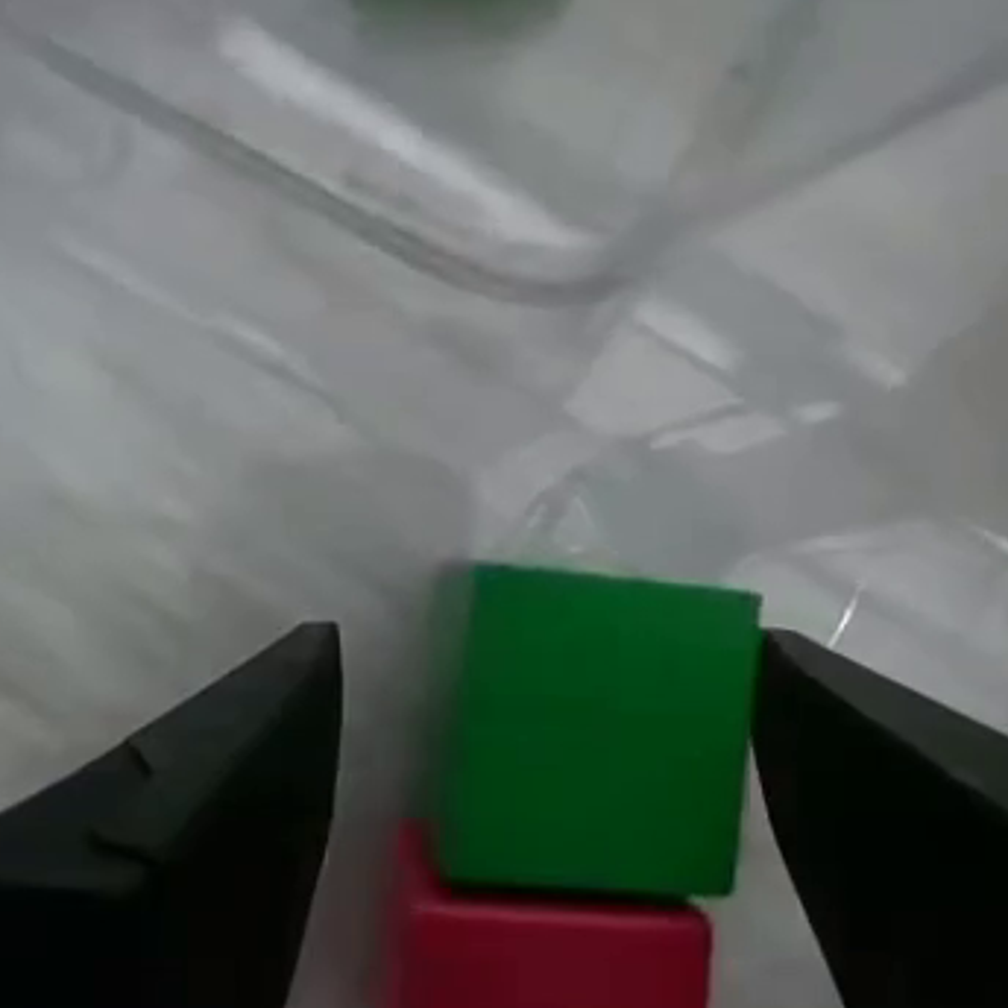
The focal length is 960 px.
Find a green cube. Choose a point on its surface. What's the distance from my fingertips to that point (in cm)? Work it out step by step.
Where the fingertips would meet: pixel (560, 666), depth ≈ 10.9 cm
Green cube: pixel (596, 736), depth ≈ 9.4 cm
Forward = object depth - fingertip depth = 9.4 - 10.9 = -1.5 cm
Right of the fingertips ≈ 0.2 cm
Down from the fingertips ≈ 0.4 cm
Distance = √(forward² + right² + down²) = √((-1.5)² + 0.2² + 0.4²) = 1.6 cm
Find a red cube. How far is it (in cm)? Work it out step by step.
Location: (511, 959)
Opposite edges: (394, 926), (706, 956)
Span in the image = √((706 - 394)² + (956 - 926)²) = 313 px
Real span ≈ 3.0 cm
Depth = focal length · real span / span in the image = 960 · 3.0 / 313 = 9.2 cm
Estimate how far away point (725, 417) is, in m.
0.123
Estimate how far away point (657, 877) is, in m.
0.093
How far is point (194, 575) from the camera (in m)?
0.115
